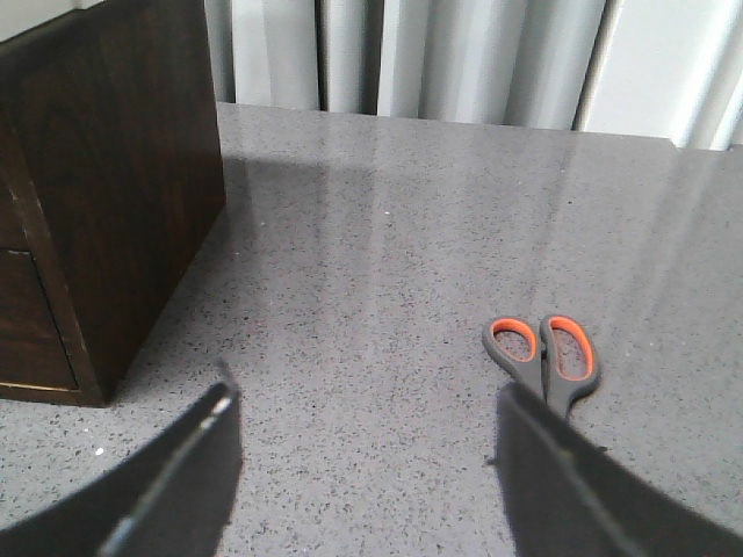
> What's the distance from the claw tips to the scissors at 540,371? (in centimetres) Leave out the unit.
28.2
> How far past the fingertips, in the pointing direction, is the drawer at 31,353? (in centimetres) Leave out the unit.
18.7
> What side-to-side motion aligns the claw with the drawer at 31,353? (in centimetres) Leave out the unit. Positive means right.
-19.0
